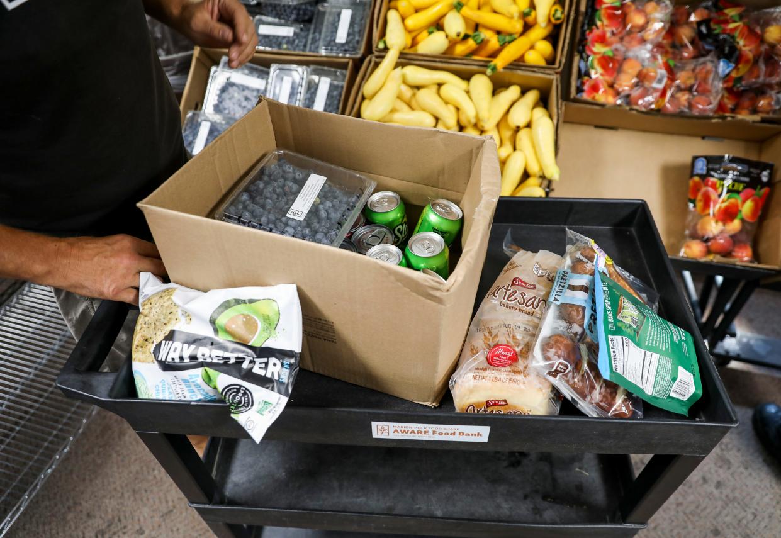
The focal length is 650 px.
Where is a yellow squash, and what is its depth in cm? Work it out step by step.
Position in the image: (545, 145)
Opposite edges: (538, 114), (554, 180)
Size in pixels = √((554 − 538)² + (180 − 114)²) = 68 px
Actual size ≈ 17.0 cm
Depth = focal length × actual size / size in pixels = 650 × 17.0 / 68 = 162.5 cm
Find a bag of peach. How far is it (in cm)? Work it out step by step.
Position in the image: (725, 207)
Opposite edges: (710, 259), (738, 157)
Size in pixels = √((738 − 710)² + (259 − 157)²) = 106 px
Actual size ≈ 27.3 cm
Depth = focal length × actual size / size in pixels = 650 × 27.3 / 106 = 167.4 cm
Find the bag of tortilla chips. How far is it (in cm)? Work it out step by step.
Position in the image: (219, 347)
Opposite edges: (136, 330), (297, 364)
Size in pixels = √((297 − 136)² + (364 − 330)²) = 165 px
Actual size ≈ 19.3 cm
Depth = focal length × actual size / size in pixels = 650 × 19.3 / 165 = 76.0 cm
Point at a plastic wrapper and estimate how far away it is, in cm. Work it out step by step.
Position in the image: (580, 334)
Opposite edges: (576, 233), (589, 415)
Size in pixels = √((589 − 576)² + (415 − 233)²) = 182 px
Actual size ≈ 23.3 cm
Depth = focal length × actual size / size in pixels = 650 × 23.3 / 182 = 83.2 cm
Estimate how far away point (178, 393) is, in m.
0.80
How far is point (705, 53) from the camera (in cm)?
187.3
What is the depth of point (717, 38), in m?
1.84
